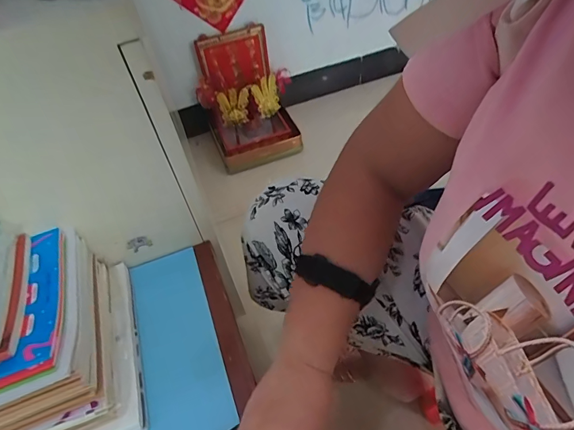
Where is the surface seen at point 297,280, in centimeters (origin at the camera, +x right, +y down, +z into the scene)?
(1.0, 6.4, 37.5)

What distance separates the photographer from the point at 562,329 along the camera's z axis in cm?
19.3

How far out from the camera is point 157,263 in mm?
543

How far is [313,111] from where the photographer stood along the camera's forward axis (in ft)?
4.010

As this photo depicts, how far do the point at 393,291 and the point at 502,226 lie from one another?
0.796 ft

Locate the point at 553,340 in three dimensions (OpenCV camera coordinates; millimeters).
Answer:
(135, 63, 196)

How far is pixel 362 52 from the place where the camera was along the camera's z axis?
1.264 metres

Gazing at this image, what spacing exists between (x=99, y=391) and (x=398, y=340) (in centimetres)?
33.3

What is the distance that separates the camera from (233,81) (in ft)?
3.926

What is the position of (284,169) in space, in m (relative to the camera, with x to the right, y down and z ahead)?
(-0.006, -0.137, 1.163)

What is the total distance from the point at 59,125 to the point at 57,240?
135mm

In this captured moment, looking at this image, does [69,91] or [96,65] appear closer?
[69,91]

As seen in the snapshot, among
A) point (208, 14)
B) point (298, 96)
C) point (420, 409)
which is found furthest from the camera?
point (298, 96)

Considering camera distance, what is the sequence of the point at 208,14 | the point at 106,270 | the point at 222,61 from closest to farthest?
the point at 106,270 → the point at 208,14 → the point at 222,61

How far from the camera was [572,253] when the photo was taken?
7.68 inches

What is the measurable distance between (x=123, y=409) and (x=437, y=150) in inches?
15.67

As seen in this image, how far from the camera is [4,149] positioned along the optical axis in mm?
394

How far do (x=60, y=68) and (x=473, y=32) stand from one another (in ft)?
1.060

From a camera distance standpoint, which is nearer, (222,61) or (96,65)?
(96,65)

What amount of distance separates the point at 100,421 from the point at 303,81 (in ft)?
3.603

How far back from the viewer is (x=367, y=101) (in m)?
1.282

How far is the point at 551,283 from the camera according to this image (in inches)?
8.04
